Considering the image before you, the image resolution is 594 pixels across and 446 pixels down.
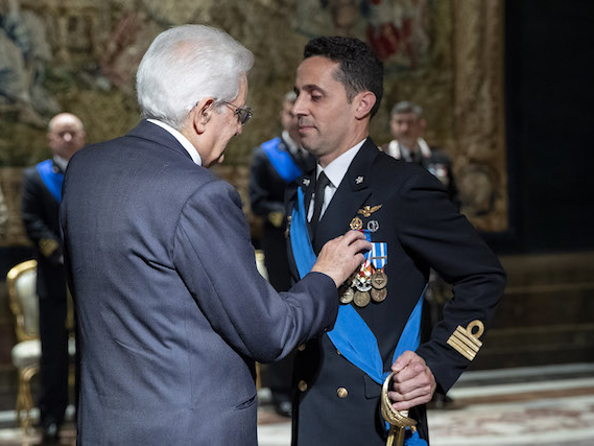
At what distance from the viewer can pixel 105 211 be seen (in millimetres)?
1670

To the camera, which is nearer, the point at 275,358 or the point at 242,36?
the point at 275,358

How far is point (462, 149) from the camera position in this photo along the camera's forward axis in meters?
7.04

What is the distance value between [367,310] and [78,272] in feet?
2.26

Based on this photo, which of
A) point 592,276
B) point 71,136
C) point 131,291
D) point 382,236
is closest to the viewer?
point 131,291

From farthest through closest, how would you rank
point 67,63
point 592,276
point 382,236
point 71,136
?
point 592,276 > point 67,63 > point 71,136 > point 382,236

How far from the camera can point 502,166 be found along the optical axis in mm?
7112

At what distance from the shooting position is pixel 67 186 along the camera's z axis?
1.78 metres

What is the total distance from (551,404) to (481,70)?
8.88 feet

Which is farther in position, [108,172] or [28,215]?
[28,215]

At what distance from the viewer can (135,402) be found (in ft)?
5.47

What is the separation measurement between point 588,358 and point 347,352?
5626 millimetres

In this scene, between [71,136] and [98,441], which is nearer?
[98,441]

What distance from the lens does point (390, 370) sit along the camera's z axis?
2.08 metres

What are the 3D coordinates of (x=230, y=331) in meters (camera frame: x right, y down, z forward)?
(-0.12, 0.20, 1.64)

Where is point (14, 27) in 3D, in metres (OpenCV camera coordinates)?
(-1.89, -1.30, 6.03)

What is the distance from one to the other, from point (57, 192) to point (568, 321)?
4.21 metres

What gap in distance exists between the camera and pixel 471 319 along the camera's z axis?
6.65ft

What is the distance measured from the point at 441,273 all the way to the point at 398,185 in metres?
0.22

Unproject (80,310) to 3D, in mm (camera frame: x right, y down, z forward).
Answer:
(-419, 170, 1750)

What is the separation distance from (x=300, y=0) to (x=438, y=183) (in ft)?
15.9

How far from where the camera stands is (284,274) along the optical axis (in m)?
5.67

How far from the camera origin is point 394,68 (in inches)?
272
